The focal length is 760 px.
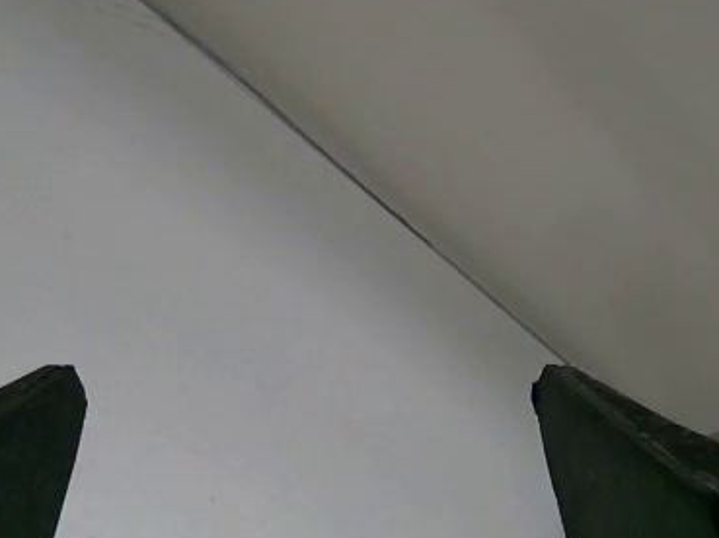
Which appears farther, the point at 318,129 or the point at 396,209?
the point at 396,209

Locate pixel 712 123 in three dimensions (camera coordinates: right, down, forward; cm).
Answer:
(34.5, -14.1, 75.6)

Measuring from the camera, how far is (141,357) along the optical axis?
525 mm

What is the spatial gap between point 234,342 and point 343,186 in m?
0.278

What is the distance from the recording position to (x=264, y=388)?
1.946ft

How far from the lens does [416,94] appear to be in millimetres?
787

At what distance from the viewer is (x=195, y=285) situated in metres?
0.597

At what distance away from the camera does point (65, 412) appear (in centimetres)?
13.9

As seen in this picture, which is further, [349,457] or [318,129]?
[318,129]

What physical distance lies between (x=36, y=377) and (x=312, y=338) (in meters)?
0.533

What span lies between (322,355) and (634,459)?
0.561 metres

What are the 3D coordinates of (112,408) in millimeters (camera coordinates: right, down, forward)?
(-162, 91, 490)

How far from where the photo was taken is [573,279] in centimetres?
92.8

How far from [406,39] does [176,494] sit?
47.9cm

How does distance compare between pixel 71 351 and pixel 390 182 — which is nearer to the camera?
pixel 71 351

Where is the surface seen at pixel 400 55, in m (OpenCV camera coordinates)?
(0.040, -0.210, 0.760)

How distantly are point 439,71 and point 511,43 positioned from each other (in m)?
0.075

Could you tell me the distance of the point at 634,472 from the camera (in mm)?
106

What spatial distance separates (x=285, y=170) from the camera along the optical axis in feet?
2.483

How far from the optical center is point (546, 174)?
828 millimetres

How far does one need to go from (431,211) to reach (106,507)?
54.0 cm

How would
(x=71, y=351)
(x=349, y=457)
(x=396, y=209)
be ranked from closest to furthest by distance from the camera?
(x=71, y=351), (x=349, y=457), (x=396, y=209)

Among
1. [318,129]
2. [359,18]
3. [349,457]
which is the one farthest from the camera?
[318,129]
